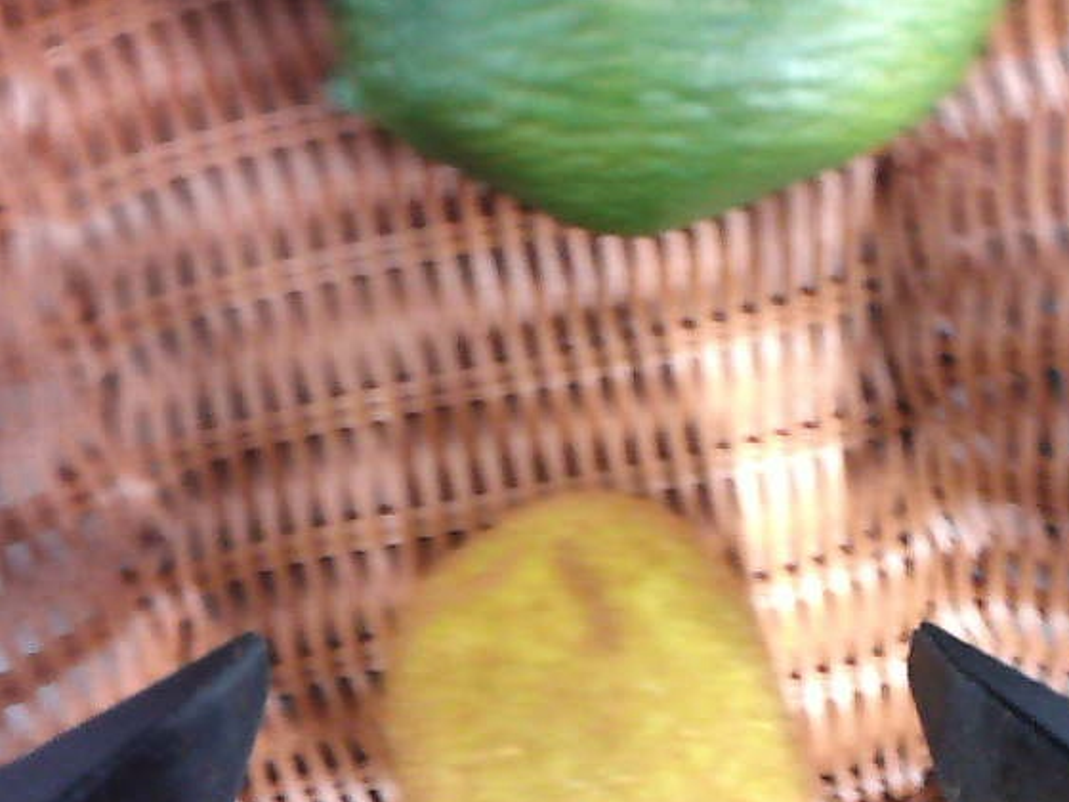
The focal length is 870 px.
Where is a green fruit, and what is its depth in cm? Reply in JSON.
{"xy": [655, 79], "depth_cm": 9.4}
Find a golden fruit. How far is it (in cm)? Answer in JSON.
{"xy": [598, 709], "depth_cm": 10.6}
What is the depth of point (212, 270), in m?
0.14
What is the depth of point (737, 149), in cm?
10.1
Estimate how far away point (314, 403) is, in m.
0.15
